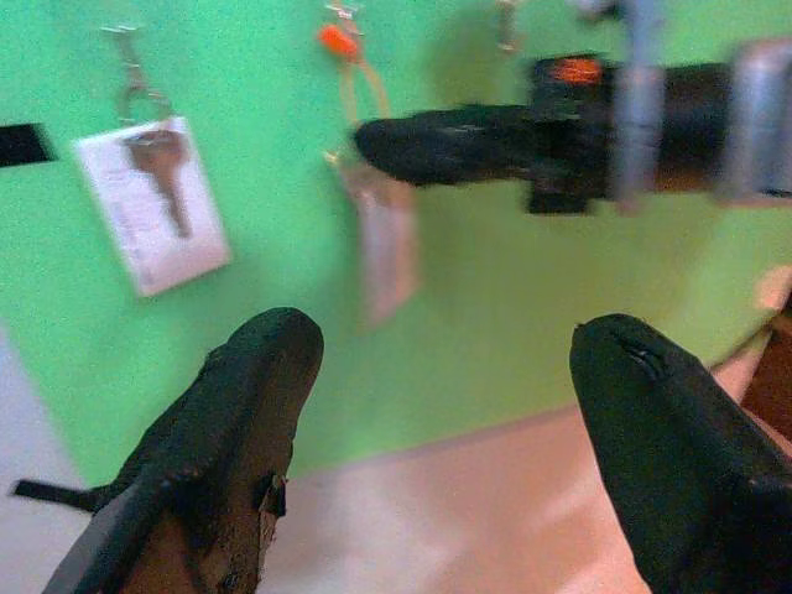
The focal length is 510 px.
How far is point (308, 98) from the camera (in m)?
0.221
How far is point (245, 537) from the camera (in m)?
0.068
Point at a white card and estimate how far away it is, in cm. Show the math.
Position in the image: (161, 259)
Endpoints: (106, 221), (207, 183)
Size in the image = sqrt((207 - 106)^2 + (221 - 183)^2) = 108 px
Physical size: about 4.3 cm
Distance = focal length * physical size / size in the image = 510 * 4.3 / 108 = 20.3 cm
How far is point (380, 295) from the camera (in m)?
0.279
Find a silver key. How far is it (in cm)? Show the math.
Position in the image: (157, 154)
Endpoints: (150, 131), (190, 231)
Size in the image = sqrt((190 - 150)^2 + (231 - 131)^2) = 108 px
Physical size: about 4.4 cm
Distance = focal length * physical size / size in the image = 510 * 4.4 / 108 = 20.8 cm
